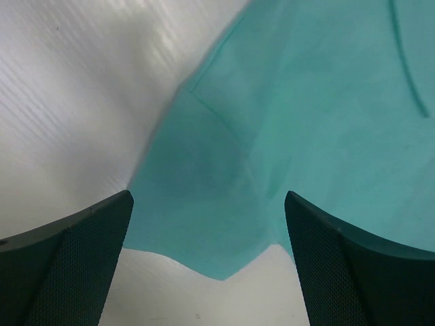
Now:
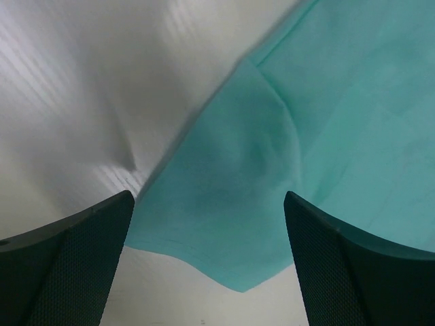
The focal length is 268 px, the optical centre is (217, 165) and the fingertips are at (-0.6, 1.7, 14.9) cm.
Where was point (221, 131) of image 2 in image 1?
[175, 144]
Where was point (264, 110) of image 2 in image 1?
[205, 124]
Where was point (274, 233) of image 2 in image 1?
[241, 224]
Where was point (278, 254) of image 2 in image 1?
[250, 243]
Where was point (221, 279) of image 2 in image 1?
[202, 270]
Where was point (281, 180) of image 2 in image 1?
[235, 177]
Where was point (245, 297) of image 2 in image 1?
[227, 286]
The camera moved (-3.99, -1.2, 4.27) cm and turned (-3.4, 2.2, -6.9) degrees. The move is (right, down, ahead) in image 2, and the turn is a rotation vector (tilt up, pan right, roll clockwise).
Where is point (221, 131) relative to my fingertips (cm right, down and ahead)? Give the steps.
Same point in image 1: (175, 144)
Lens distortion: small
With the camera's turn undone = (175, 144) rotated by (3.4, -2.2, 6.9) degrees = (168, 122)
Shift in x = 168 − 221 = -53 px
Pixels from centre = 168 − 217 = -49 px
Depth = (focal length × move right − pixels from centre × move ahead) ÷ shift = (268 × (-3.99) − (-49) × 4.27) ÷ (-53) = (-1069.32 − (-209.23)) ÷ (-53) = -860.09 ÷ (-53) = 16.2 cm
Right of the camera = (x − centre x) × depth ÷ focal length = (221 − 217) × 16.2 ÷ 268 = 0.2 cm
Down from the camera = (y − centre y) × depth ÷ focal length = (131 − 165) × 16.2 ÷ 268 = -2.1 cm
Offset = (right, down, depth) − fingertips = (0.2, -2.1, 16.2) − (-0.6, 1.7, 14.9) = (0.8, -3.8, 1.3) cm
Between the fingers? no
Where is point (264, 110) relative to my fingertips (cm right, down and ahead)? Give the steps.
Same point in image 1: (205, 124)
Lens distortion: small
With the camera's turn undone = (205, 124) rotated by (3.4, -2.2, 6.9) degrees = (201, 106)
Shift in x = 201 − 264 = -63 px
Pixels from centre = 201 − 217 = -16 px
Depth = (focal length × move right − pixels from centre × move ahead) ÷ shift = (268 × (-3.99) − (-16) × 4.27) ÷ (-63) = (-1069.32 − (-68.32)) ÷ (-63) = -1001 ÷ (-63) = 15.9 cm
Right of the camera = (x − centre x) × depth ÷ focal length = (264 − 217) × 15.9 ÷ 268 = 2.8 cm
Down from the camera = (y − centre y) × depth ÷ focal length = (110 − 165) × 15.9 ÷ 268 = -3.3 cm
Offset = (right, down, depth) − fingertips = (2.8, -3.3, 15.9) − (-0.6, 1.7, 14.9) = (3.4, -5.0, 1.0) cm
Between the fingers? no
